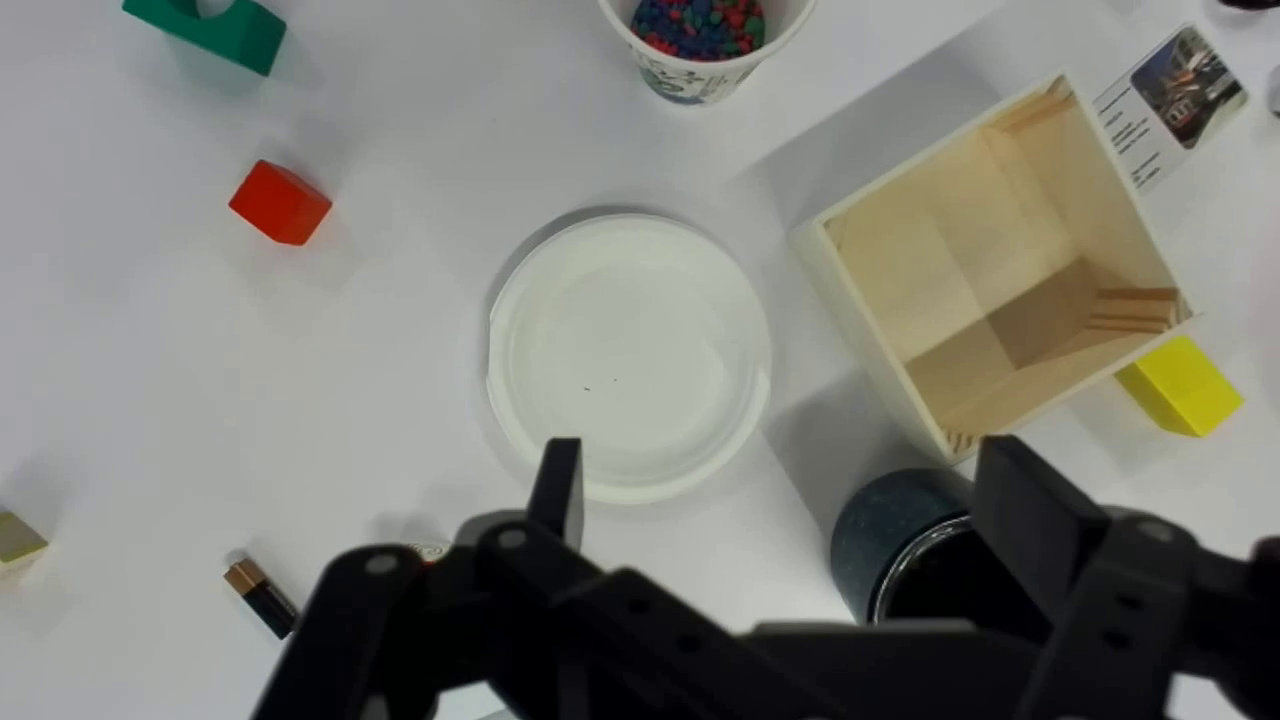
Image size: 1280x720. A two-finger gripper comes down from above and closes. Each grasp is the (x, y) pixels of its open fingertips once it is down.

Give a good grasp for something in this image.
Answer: [[246, 609], [293, 569]]

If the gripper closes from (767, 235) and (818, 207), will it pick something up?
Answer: No

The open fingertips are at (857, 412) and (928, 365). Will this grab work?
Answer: Yes

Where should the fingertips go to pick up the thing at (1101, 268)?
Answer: [[843, 359], [893, 330]]

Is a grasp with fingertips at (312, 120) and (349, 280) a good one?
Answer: No

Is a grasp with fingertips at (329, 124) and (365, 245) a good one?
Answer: No

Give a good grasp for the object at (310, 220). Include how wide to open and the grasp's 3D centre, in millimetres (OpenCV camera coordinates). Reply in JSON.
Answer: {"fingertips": [[276, 126], [307, 286]], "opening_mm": 85, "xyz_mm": [-185, -82, 387]}

